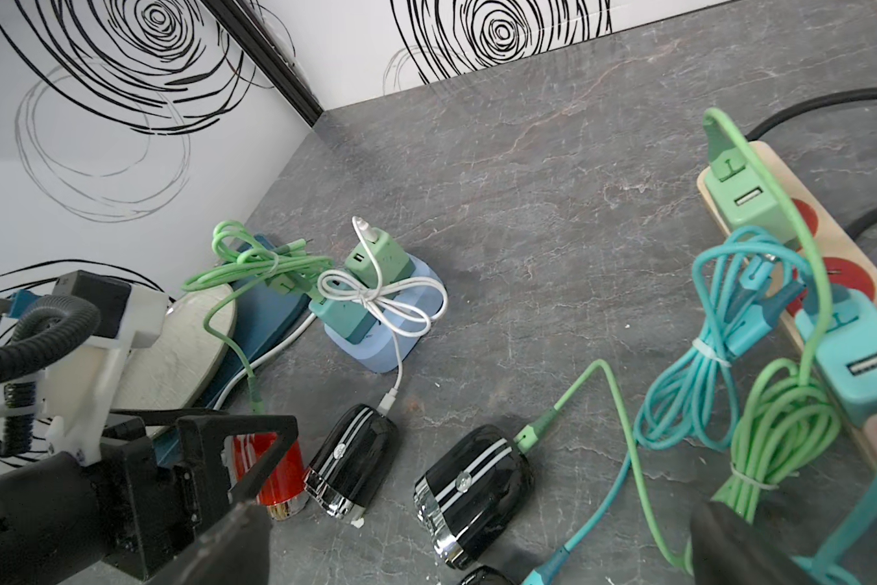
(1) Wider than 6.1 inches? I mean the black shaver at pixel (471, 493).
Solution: no
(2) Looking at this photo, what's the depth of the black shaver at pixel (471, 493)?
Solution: ~24.9 centimetres
